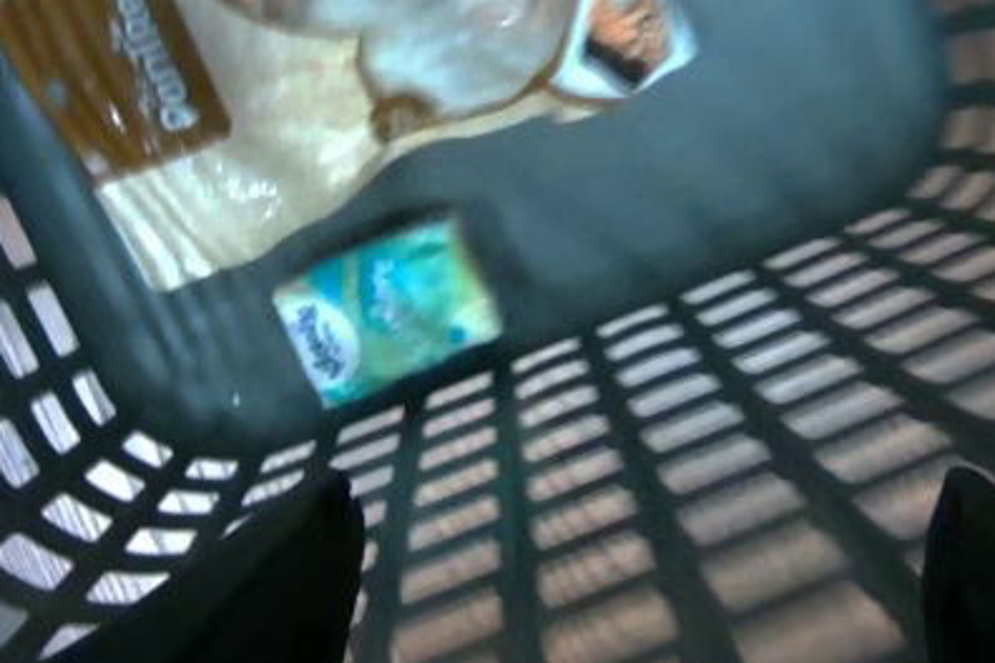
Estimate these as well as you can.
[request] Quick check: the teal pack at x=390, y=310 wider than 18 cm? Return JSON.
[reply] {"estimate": false}
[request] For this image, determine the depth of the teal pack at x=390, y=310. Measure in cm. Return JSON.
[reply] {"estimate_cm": 30.8}
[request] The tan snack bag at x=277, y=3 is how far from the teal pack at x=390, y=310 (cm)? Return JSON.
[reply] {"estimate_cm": 11.6}
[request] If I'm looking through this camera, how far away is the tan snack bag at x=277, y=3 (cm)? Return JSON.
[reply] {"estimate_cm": 27.6}
